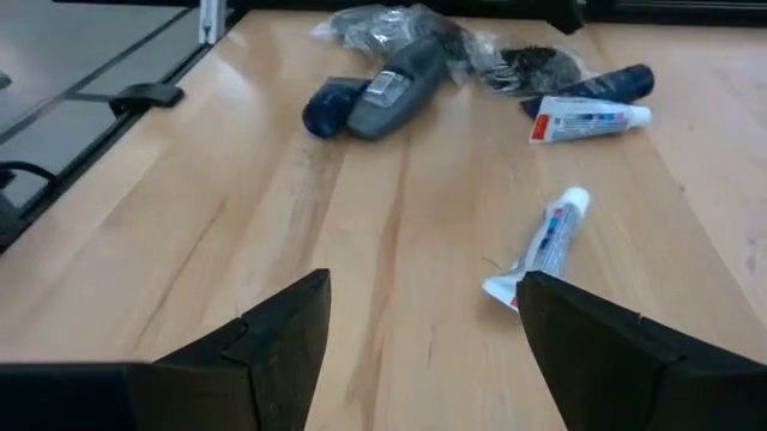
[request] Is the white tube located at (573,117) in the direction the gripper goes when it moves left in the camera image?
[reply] No
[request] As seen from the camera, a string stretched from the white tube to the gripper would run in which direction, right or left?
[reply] Left
